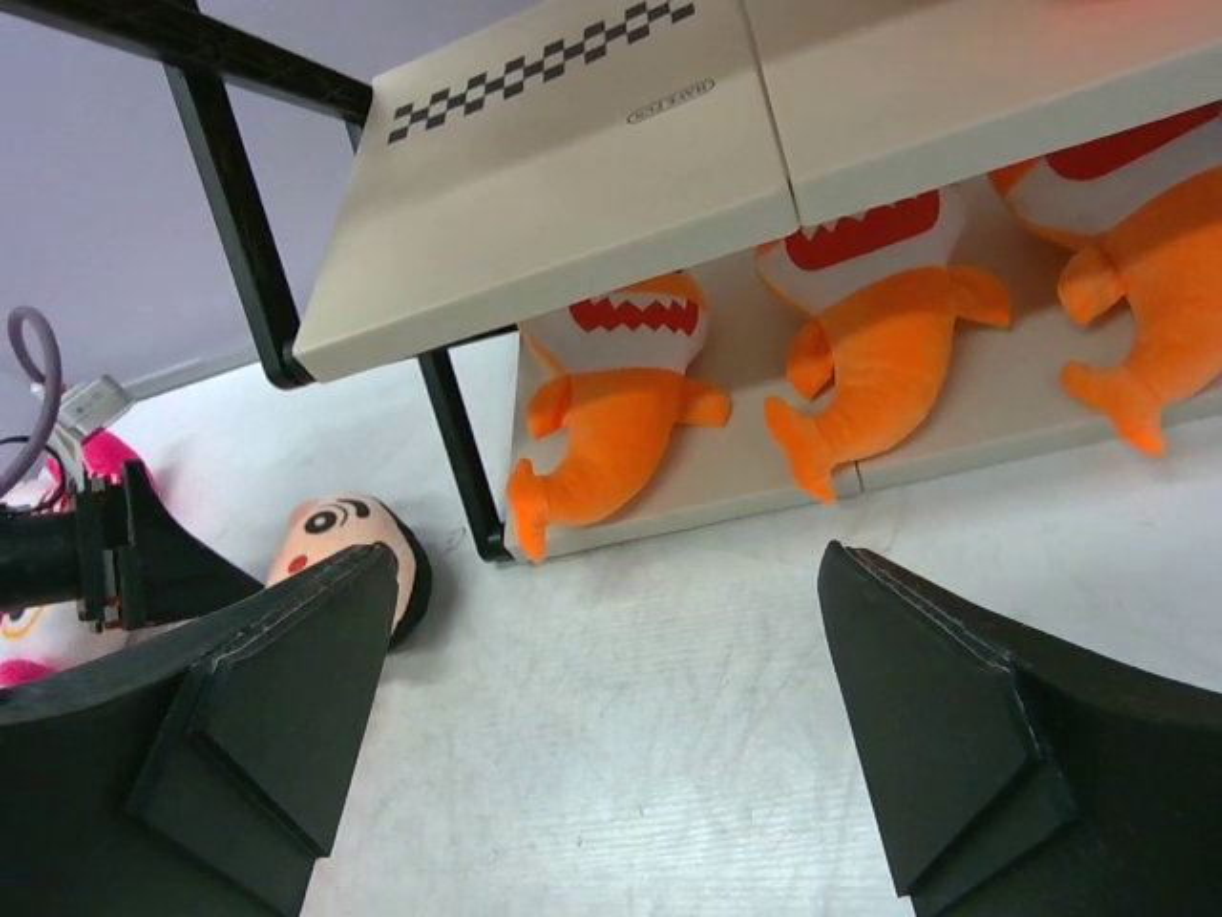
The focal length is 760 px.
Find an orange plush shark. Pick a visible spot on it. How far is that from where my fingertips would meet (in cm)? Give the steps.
Where the fingertips would meet: pixel (592, 550), depth ≈ 14.9 cm
Orange plush shark: pixel (871, 281), depth ≈ 41.8 cm
Forward = object depth − fingertip depth = 41.8 − 14.9 = 26.9 cm
Right of the fingertips ≈ 15.0 cm
Down from the fingertips ≈ -11.6 cm
Straight-line distance = √(forward² + right² + down²) = √(26.9² + 15.0² + (-11.6)²) = 32.9 cm
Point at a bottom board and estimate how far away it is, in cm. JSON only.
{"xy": [1003, 409], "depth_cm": 41.3}
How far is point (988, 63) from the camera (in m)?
0.268
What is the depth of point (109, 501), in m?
0.436
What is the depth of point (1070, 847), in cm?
7.1
